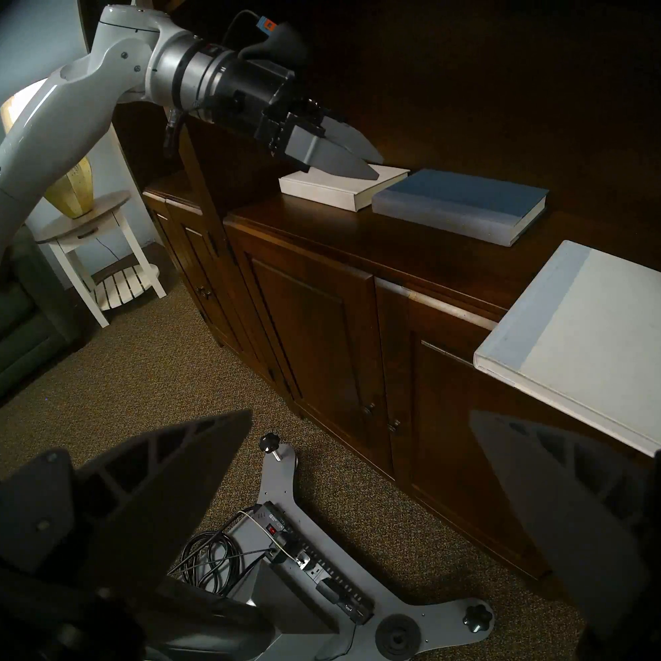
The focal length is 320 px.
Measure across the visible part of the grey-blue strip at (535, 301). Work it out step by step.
Real size: about 3.6 cm
Opposite edges: (522, 293), (554, 313)
Apparent size = sqrt((554 - 522)^2 + (313 - 293)^2) = 38 px
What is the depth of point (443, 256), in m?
0.43
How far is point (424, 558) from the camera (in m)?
0.79
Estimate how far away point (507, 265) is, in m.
0.39
